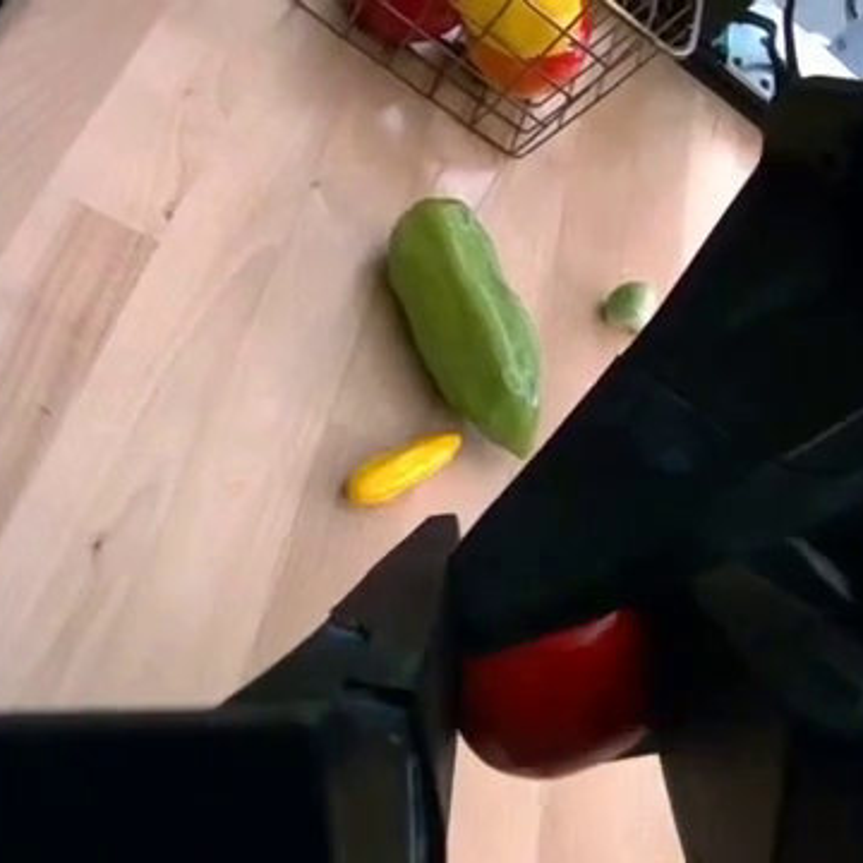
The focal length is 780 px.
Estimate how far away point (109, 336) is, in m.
0.307
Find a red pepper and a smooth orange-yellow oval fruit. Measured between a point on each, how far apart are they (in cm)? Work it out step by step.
Red pepper: at (554, 693), depth ≈ 8.5 cm
Smooth orange-yellow oval fruit: at (401, 468), depth ≈ 33.8 cm
Gap across the image ≈ 3.8 cm
Depth gap = 33.8 − 8.5 = 25.3 cm
Distance = √(gap across the image² + depth gap²) = √(3.8² + 25.3²) = 25.6 cm
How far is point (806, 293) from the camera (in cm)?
9.8
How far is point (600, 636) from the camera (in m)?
0.086
